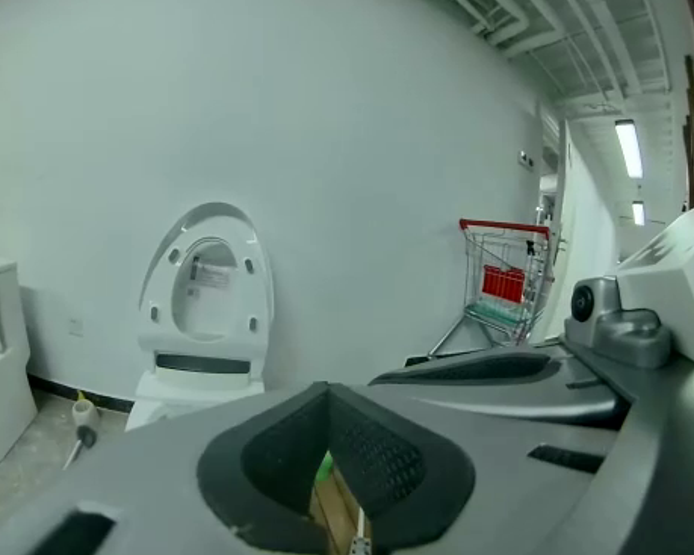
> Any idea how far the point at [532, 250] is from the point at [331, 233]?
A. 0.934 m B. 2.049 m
A
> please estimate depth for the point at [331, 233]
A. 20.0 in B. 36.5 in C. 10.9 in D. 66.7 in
B
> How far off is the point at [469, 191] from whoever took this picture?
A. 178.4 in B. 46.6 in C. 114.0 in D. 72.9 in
B
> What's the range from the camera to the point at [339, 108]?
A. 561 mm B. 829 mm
B
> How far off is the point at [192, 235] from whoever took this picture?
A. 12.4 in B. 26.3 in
B
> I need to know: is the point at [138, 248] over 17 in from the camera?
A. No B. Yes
B
